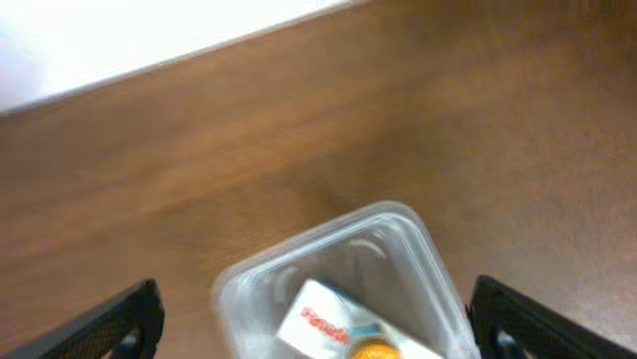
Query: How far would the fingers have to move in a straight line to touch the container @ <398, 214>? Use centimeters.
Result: approx. 11.2 centimeters
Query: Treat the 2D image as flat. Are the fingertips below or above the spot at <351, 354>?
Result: above
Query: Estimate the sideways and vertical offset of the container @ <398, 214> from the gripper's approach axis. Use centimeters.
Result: 4.9 centimeters right; 3.2 centimeters down
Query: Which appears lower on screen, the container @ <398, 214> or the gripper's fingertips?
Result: the gripper's fingertips
